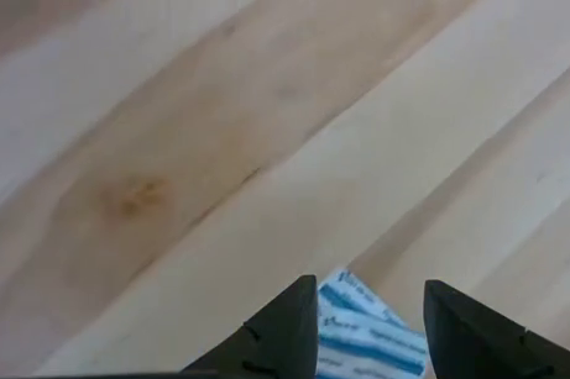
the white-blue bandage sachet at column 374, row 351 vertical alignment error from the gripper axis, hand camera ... Down 0.046 meters.
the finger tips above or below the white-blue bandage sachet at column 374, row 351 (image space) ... Above.
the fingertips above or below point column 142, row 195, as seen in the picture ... Below.
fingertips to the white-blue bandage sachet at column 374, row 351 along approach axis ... 0.037 meters.
